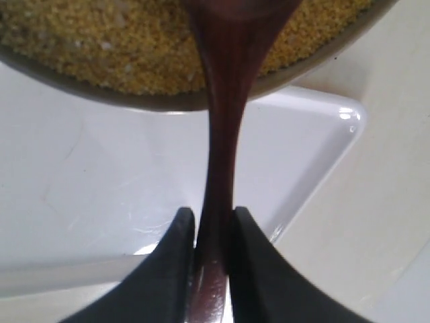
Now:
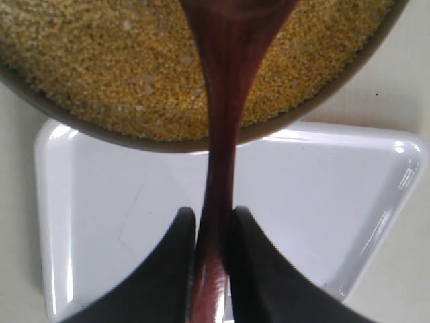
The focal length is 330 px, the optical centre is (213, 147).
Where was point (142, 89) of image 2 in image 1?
[110, 20]
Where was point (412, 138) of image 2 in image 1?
[355, 105]
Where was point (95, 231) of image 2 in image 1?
[12, 191]
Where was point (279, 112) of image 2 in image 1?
[269, 71]
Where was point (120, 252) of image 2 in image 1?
[44, 214]
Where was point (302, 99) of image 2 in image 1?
[296, 58]
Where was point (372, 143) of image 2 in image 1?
[321, 108]
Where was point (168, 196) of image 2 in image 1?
[107, 153]
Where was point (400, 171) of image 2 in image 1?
[337, 135]
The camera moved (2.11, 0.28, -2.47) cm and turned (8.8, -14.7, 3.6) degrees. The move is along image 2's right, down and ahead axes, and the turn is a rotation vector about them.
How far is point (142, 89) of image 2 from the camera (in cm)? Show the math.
Same point in image 1: (110, 20)
Lens distortion: small
Corrected for the turn = (110, 20) rotated by (-8.8, 14.7, -3.6) degrees = (195, 83)
Parallax in x = 195 - 142 = 53 px
Pixels from centre = 195 - 213 = -18 px
Depth = (focal length * move right - pixels from centre * move ahead) / parallax = (330 * 2.11 - (-18) * (-2.47)) / 53 = (696.3 - 44.46) / 53 = 651.84 / 53 = 12.3 cm
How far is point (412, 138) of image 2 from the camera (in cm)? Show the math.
Same point in image 1: (355, 105)
Lens distortion: small
Corrected for the turn = (355, 105) rotated by (-8.8, 14.7, -3.6) degrees = (466, 140)
Parallax in x = 466 - 412 = 54 px
Pixels from centre = 466 - 213 = 253 px
Depth = (focal length * move right - pixels from centre * move ahead) / parallax = (330 * 2.11 - 253 * (-2.47)) / 54 = (696.3 - (-624.91)) / 54 = 1321.21 / 54 = 24.5 cm
